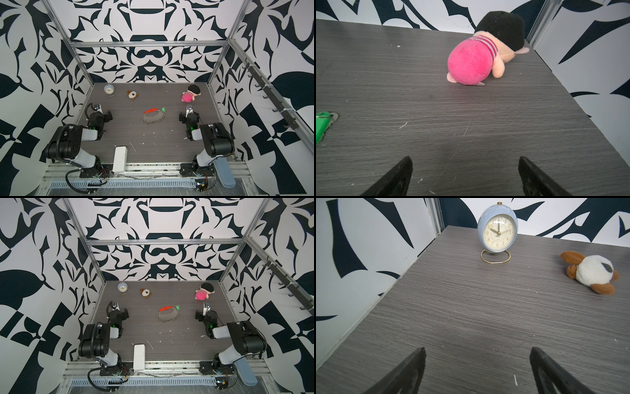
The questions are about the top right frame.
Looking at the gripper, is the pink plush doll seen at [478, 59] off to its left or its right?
Right
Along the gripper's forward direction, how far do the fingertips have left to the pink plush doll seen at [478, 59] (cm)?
About 12.3cm
